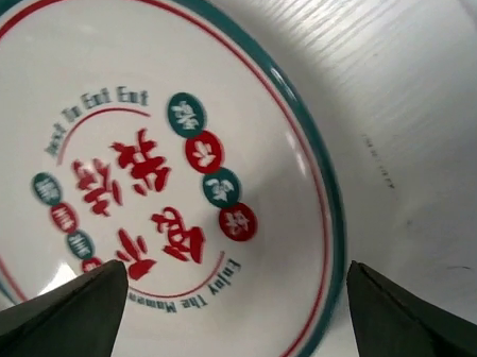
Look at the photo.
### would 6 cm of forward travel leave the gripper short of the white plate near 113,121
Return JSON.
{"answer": true}

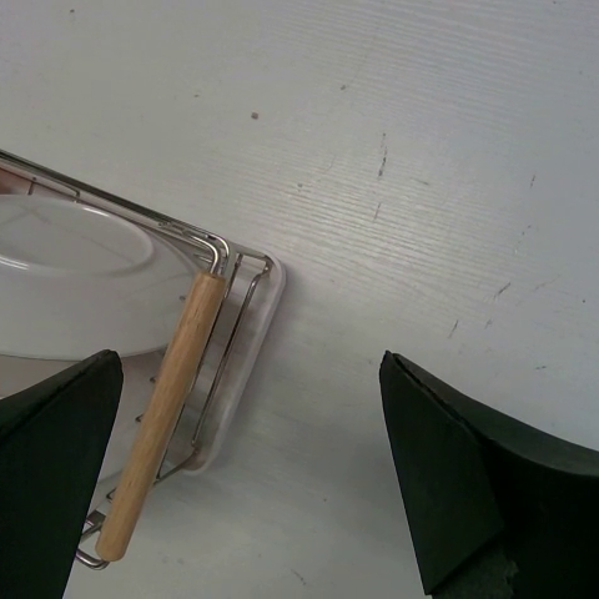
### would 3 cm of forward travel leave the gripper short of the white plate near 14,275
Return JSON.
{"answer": true}

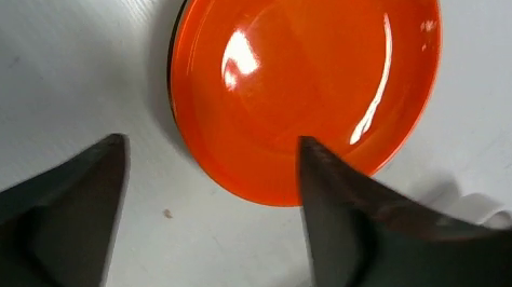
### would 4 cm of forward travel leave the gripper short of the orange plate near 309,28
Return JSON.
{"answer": true}

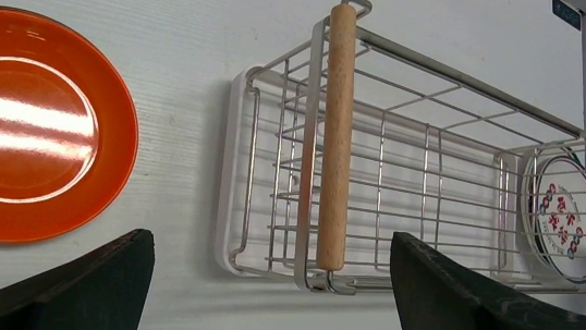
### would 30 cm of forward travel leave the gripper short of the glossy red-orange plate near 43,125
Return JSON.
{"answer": false}

